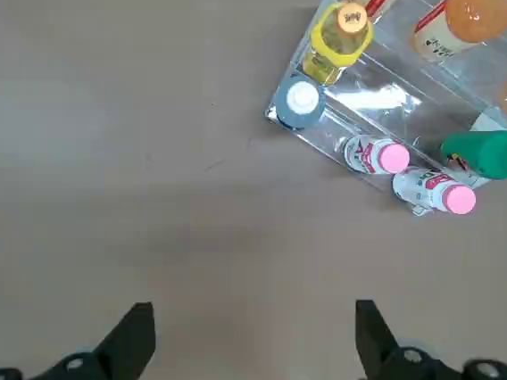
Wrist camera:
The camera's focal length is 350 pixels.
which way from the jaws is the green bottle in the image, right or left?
right
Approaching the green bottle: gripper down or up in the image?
up
